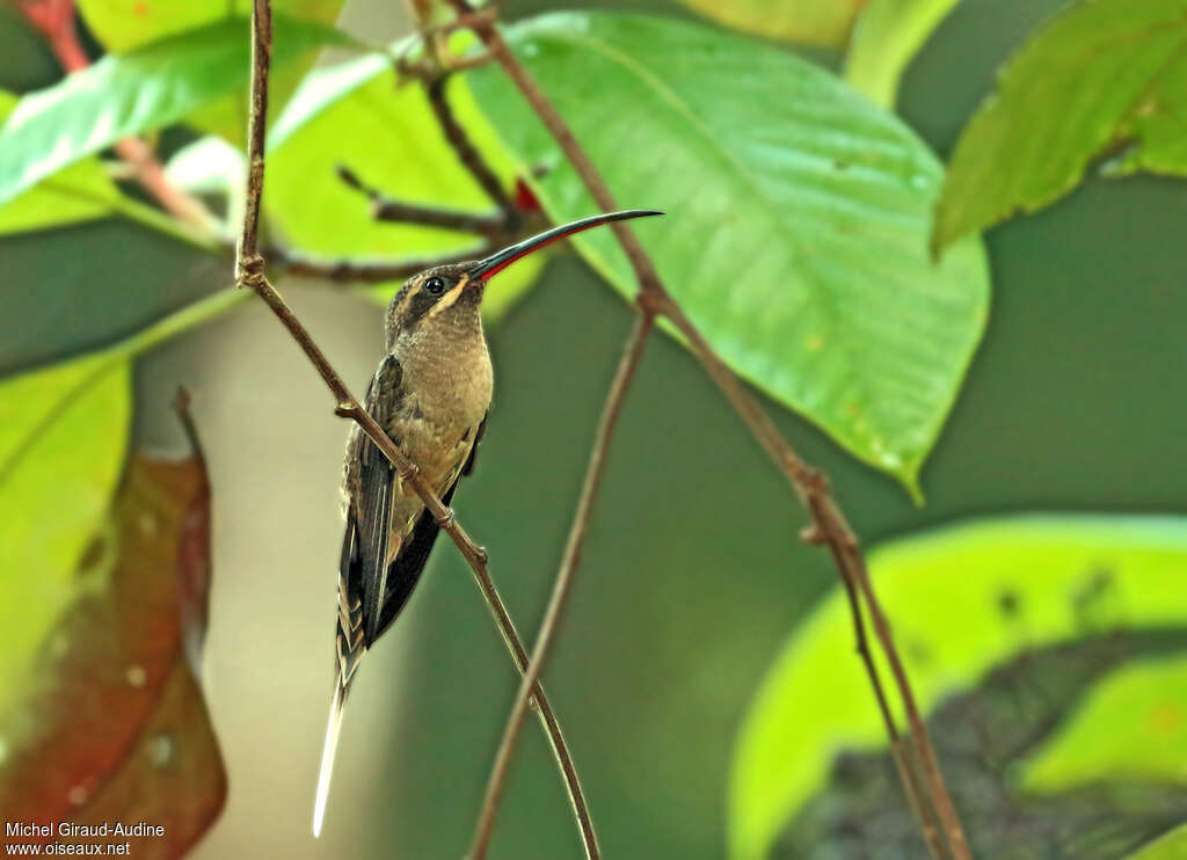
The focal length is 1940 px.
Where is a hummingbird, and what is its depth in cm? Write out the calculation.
Location: (432, 437)
Edge pixels: (313, 830), (508, 247)
Size in pixels = sqrt((508 - 313)**2 + (830 - 247)**2) = 615 px
Actual size ~ 11.2 cm
Distance = focal length * actual size / size in pixels = 1940 * 11.2 / 615 = 35.3 cm
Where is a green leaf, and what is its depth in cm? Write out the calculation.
Location: (761, 216)
Edge pixels: (533, 20), (956, 387)
Size in pixels = sqrt((956 - 533)**2 + (387 - 20)**2) = 560 px
Actual size ~ 9.8 cm
Distance = focal length * actual size / size in pixels = 1940 * 9.8 / 560 = 34.0 cm
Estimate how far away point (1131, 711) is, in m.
0.372
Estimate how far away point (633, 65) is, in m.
0.358
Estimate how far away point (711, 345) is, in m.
0.327
